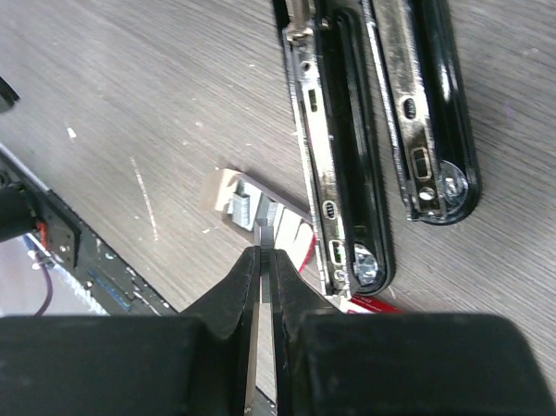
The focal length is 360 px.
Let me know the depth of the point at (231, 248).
28.3 cm.
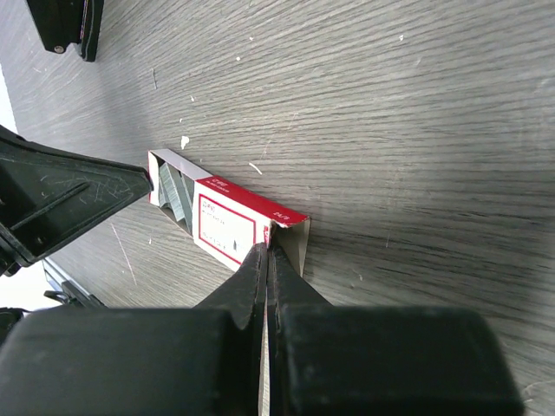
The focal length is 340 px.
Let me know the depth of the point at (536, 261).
9.0 cm.
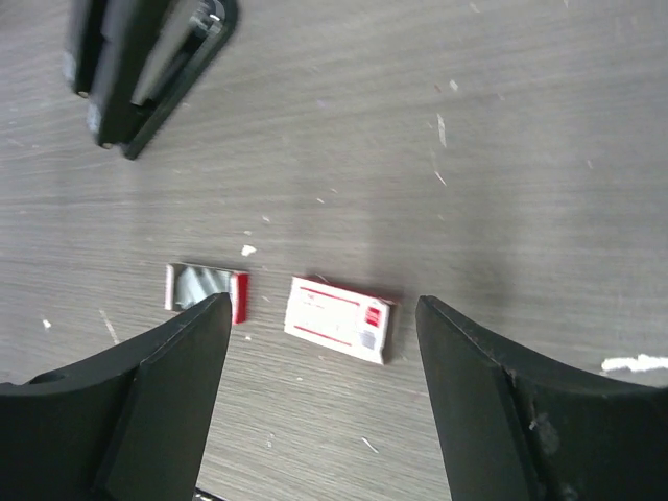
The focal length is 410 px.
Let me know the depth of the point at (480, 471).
9.0 cm.
